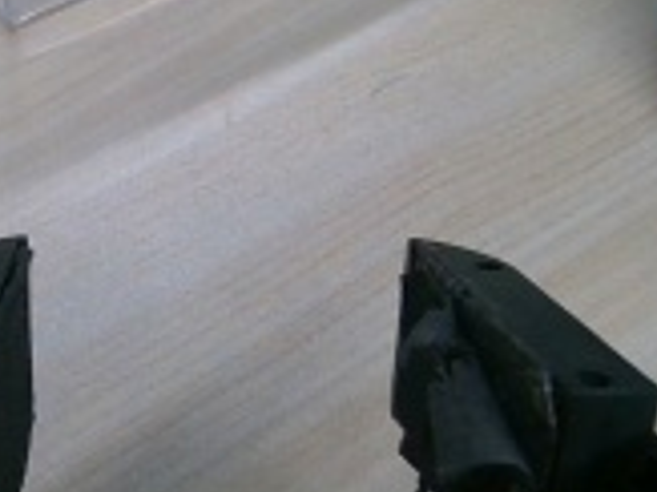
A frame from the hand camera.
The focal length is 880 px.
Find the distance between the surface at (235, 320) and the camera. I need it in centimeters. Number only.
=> 14
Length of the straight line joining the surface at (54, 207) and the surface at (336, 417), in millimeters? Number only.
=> 59
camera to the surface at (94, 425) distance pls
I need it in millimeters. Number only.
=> 129
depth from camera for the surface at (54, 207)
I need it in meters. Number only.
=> 0.15
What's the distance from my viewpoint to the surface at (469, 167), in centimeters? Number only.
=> 17
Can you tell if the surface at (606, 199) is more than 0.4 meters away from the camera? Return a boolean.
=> false
